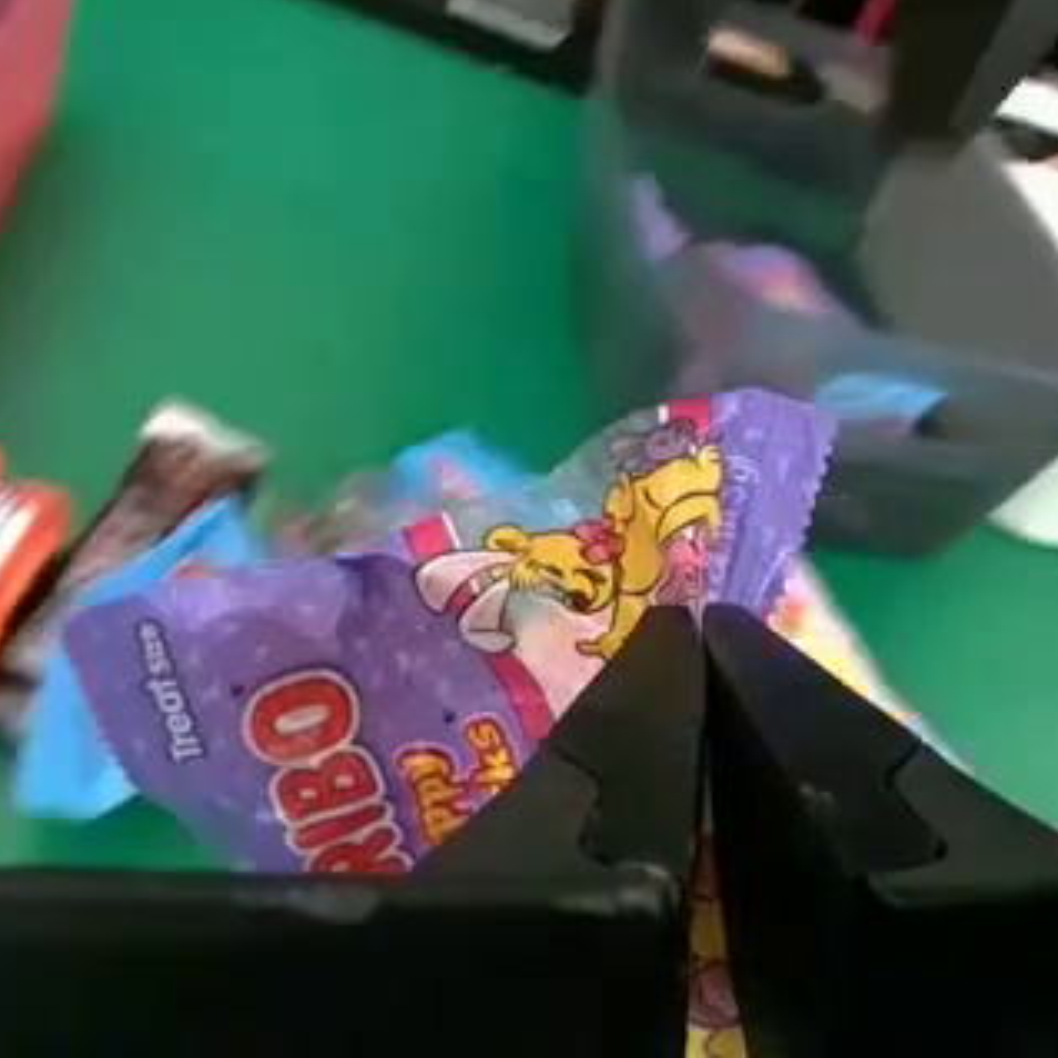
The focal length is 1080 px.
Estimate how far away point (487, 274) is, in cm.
36.2
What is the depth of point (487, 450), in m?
0.29
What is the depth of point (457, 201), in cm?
38.6
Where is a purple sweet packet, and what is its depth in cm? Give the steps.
Pixel: (324, 693)
Opposite edges: (135, 779), (799, 541)
Apparent size = sqrt((799 - 135)**2 + (779 - 541)**2) = 705 px
Physical size ~ 7.9 cm
Depth = focal length * physical size / apparent size = 1080 * 7.9 / 705 = 12.1 cm
